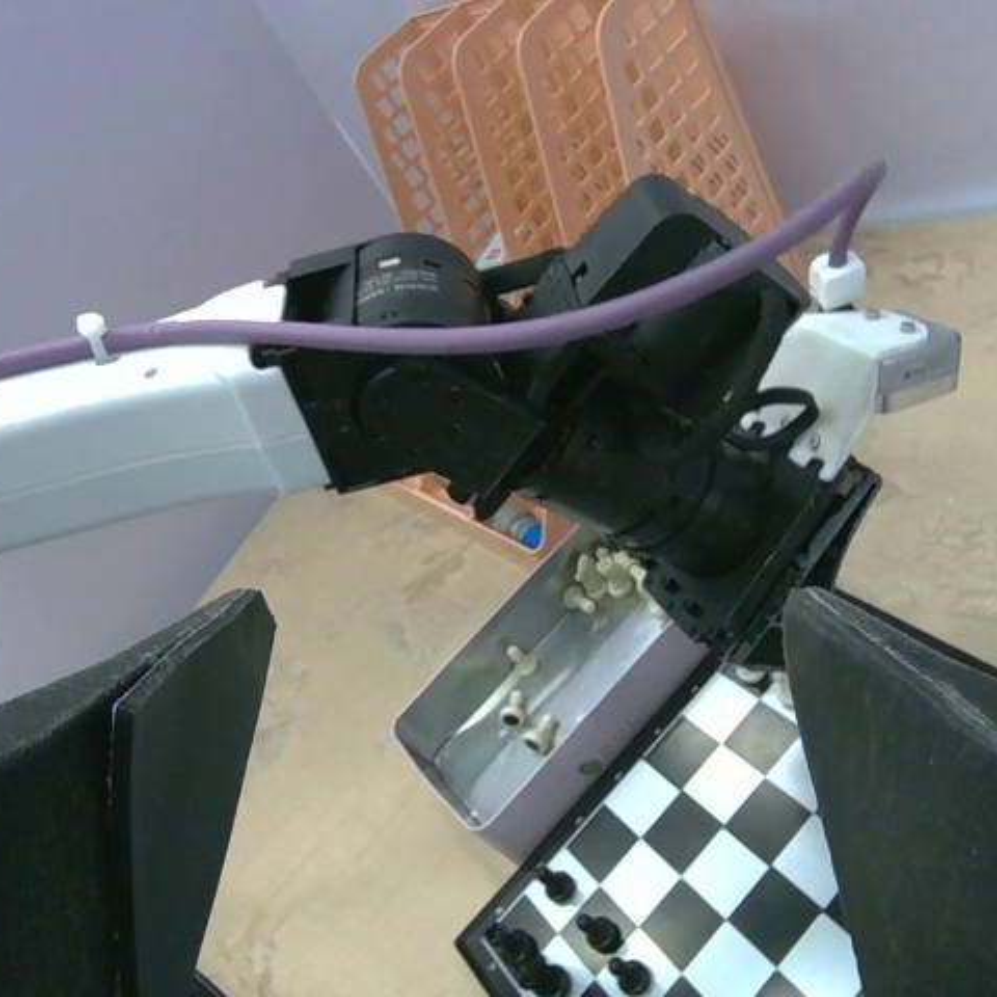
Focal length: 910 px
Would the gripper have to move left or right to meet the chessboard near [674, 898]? Right.
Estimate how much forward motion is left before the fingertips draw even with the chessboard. ~4.5cm.
